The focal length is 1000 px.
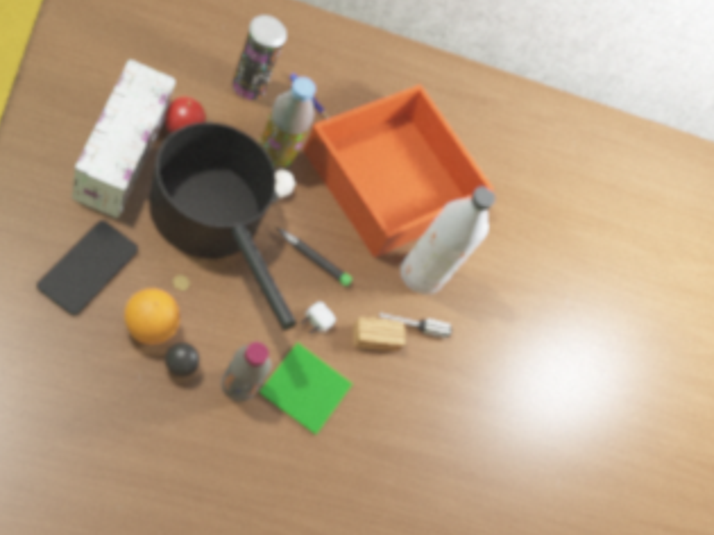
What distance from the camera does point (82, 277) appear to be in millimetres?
1351

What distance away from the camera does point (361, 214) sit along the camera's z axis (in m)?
1.516

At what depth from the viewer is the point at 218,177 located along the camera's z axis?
4.937ft

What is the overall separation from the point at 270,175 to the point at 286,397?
31.8 cm

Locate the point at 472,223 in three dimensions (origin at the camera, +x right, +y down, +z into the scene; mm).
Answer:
(156, -59, 1386)

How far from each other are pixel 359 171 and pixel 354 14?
1.143 feet

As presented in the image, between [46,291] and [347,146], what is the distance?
1.770ft

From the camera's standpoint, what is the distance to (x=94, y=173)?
135.6 centimetres

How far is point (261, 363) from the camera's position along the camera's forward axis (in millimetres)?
1267

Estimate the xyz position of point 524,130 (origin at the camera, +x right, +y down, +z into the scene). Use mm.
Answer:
(282, -230, 1757)

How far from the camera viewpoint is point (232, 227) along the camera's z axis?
1.367 meters

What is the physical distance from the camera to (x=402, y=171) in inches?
63.98

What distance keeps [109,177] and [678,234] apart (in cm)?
97.0

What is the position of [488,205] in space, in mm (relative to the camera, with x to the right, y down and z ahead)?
(173, -81, 1361)

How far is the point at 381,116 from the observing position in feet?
5.382

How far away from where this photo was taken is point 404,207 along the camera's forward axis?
5.225ft
